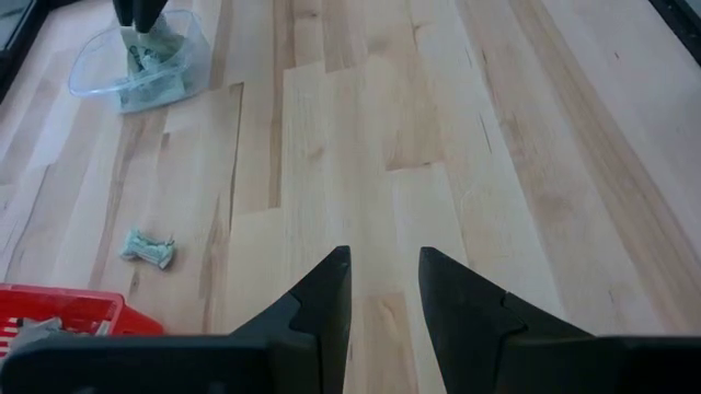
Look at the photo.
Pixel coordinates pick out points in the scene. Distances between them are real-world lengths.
est. distance the spot at <237, 159> to the spot at <540, 95>: 0.256 m
viewer distance to the spot at <438, 35>: 0.325 m
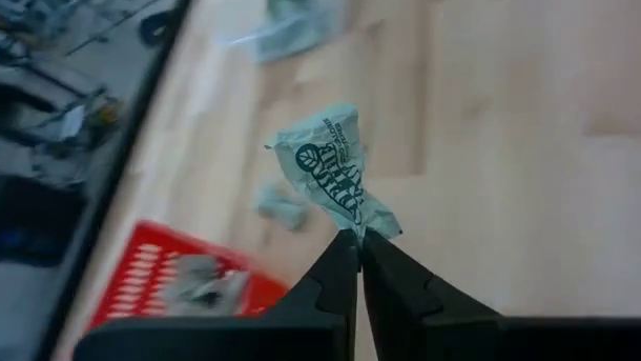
est. distance the spot at <252, 154> to the spot at <336, 205>: 0.233 m
viewer distance to the spot at <514, 261>: 0.175 m
